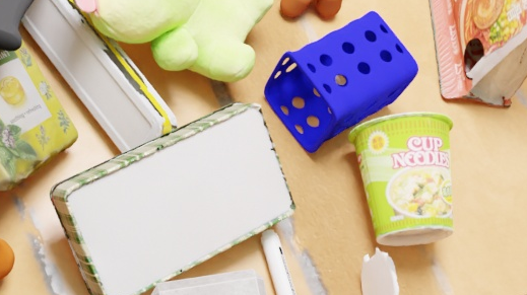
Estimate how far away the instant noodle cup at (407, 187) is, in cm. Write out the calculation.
Endpoints: (400, 113), (400, 246)
True size ≈ 12.5 cm
Apparent size = 246 − 113 = 133 px
Focal length ≈ 930 px
Distance from the camera = focal length × true size / apparent size = 930 × 12.5 / 133 = 87.4 cm
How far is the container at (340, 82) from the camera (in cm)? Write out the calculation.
Endpoints: (278, 118), (400, 41)
True size ≈ 14.2 cm
Apparent size = √((400 − 278)² + (118 − 41)²) = 144 px
Distance from the camera = focal length × true size / apparent size = 930 × 14.2 / 144 = 91.7 cm
